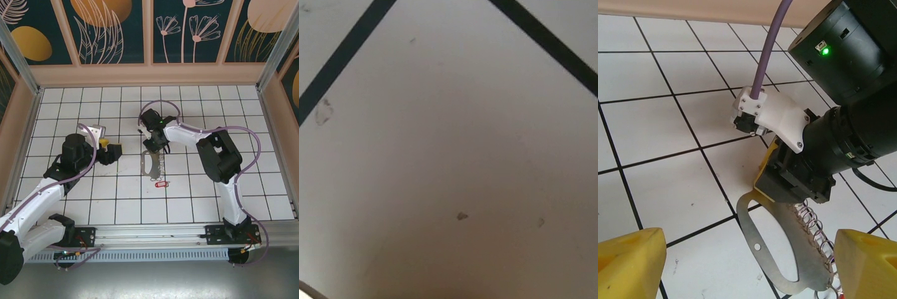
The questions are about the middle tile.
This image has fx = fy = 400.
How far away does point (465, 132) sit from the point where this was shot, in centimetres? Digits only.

9.2

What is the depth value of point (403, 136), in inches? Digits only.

3.6

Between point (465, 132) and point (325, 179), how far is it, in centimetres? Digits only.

3.4

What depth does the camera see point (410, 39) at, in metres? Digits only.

0.090

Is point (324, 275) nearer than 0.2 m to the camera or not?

yes

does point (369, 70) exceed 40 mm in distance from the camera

yes

